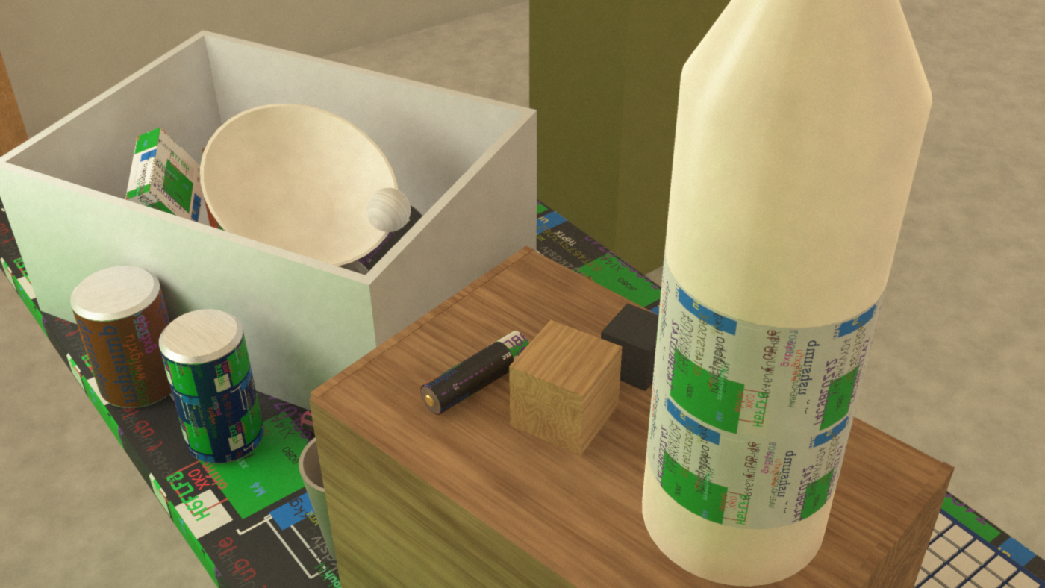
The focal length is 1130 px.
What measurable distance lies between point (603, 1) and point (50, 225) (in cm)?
141.9

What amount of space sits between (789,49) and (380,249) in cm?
74.7

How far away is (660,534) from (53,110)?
3.024 m

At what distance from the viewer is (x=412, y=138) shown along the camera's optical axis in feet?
3.827

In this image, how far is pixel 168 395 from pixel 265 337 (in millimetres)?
123

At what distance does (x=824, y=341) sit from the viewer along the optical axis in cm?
42.7

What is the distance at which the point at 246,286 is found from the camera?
0.949 meters

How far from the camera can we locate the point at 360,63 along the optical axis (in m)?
3.480

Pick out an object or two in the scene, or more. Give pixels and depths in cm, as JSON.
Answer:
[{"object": "block", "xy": [634, 344], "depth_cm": 60.4}, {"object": "ball", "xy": [388, 210], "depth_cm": 99.9}]

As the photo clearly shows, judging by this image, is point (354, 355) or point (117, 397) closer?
point (354, 355)

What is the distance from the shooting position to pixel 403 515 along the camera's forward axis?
1.986 feet

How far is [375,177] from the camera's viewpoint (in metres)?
1.074

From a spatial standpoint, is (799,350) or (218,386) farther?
(218,386)

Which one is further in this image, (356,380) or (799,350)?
(356,380)

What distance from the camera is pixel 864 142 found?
373 millimetres

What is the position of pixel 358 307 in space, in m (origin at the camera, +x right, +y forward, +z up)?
(-0.130, 0.898, -0.010)

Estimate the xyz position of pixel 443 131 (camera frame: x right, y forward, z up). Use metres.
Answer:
(-0.080, 1.143, 0.164)

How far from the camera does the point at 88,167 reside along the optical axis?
1115 millimetres
